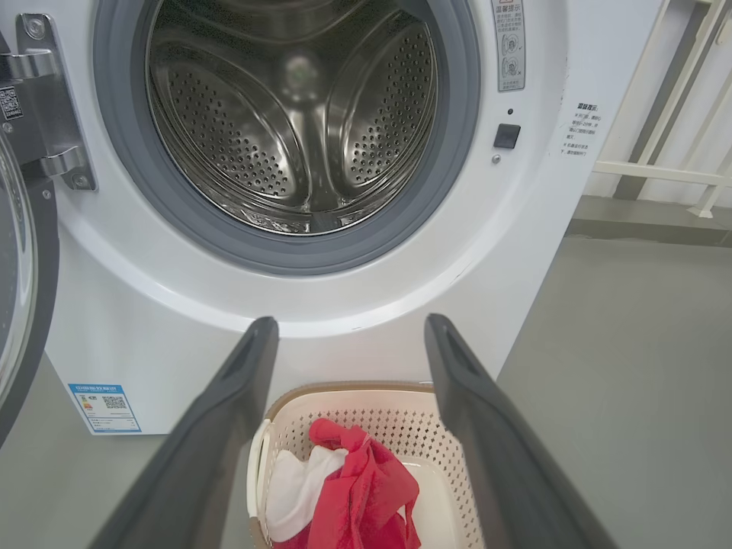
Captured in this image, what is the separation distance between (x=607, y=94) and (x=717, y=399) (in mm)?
895

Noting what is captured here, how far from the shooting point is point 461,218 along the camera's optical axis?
42.3 cm

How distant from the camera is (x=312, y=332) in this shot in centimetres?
47.9

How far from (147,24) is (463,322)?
1.442 ft

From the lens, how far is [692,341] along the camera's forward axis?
1.033 m

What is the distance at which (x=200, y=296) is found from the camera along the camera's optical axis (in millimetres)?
446

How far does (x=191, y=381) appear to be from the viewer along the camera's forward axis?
1.562 feet

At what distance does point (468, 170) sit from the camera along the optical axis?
396mm

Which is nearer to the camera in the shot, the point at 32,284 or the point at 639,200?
the point at 32,284

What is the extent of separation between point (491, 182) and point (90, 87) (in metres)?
0.383

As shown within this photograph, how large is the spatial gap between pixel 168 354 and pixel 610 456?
29.66 inches

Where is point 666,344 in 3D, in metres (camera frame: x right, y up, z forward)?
(0.797, -0.186, 0.993)

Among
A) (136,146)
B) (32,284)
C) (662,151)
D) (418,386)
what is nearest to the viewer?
(32,284)

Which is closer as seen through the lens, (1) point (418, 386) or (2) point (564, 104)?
(2) point (564, 104)

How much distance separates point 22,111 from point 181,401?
375 millimetres

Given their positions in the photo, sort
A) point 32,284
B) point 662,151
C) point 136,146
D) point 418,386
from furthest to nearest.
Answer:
point 662,151 > point 418,386 > point 136,146 > point 32,284

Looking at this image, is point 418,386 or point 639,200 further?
point 639,200

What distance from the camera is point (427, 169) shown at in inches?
15.73

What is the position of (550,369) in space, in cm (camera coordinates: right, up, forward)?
(40.6, -21.0, 82.5)

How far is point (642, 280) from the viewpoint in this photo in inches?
49.54

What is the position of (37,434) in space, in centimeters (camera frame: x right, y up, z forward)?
(-47.1, -22.9, 49.2)

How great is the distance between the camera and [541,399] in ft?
2.450

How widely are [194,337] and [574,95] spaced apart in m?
0.476
